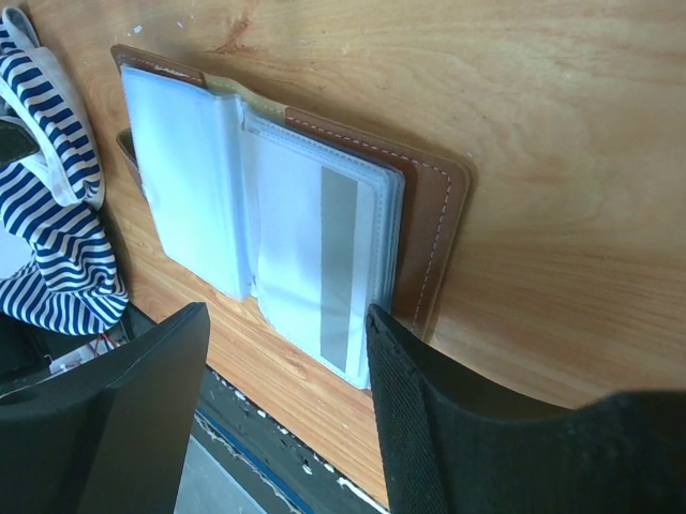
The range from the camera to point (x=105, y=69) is 0.24m.
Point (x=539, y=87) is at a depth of 0.10m.
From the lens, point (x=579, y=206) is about 0.10m away.
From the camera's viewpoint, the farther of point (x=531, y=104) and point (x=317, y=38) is point (x=317, y=38).
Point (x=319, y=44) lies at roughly 0.13m from the camera.
